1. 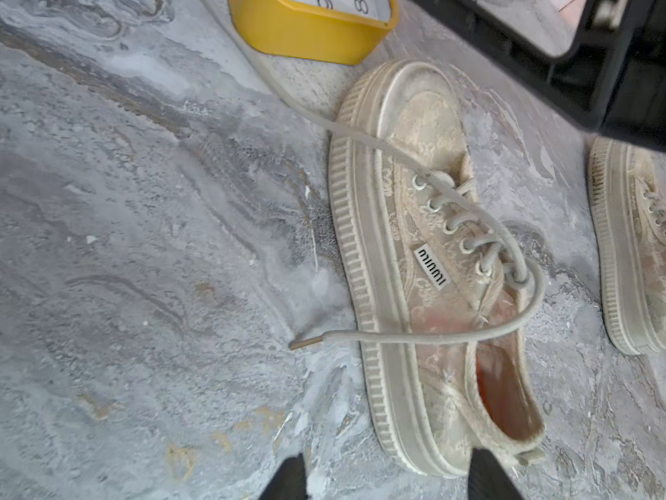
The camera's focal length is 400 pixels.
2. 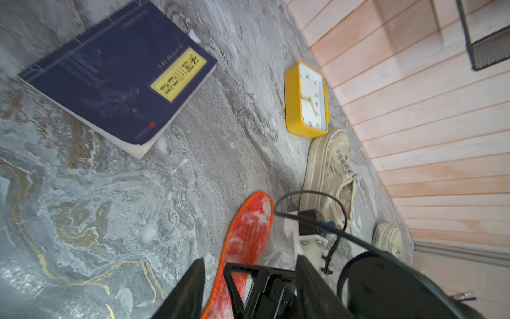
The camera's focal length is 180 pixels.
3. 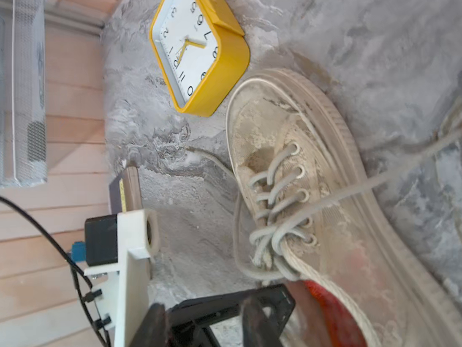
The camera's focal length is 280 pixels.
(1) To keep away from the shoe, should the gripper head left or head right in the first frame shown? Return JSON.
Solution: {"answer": "left"}
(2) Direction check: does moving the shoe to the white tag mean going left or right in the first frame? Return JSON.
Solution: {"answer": "left"}
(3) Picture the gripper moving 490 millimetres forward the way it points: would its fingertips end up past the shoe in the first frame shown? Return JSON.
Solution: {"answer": true}
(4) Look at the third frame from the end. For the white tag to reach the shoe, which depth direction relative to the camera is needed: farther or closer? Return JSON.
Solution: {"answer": "farther"}
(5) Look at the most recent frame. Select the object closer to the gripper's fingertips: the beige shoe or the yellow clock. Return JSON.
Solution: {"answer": "beige shoe"}
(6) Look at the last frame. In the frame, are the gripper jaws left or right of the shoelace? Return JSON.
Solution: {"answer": "left"}
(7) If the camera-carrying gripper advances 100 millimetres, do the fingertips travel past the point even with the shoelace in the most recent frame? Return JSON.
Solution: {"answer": true}
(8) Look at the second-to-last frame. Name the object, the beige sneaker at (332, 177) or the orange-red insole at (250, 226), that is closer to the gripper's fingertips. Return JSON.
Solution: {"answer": "orange-red insole"}
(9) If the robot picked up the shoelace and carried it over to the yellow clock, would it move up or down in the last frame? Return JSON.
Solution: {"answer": "up"}
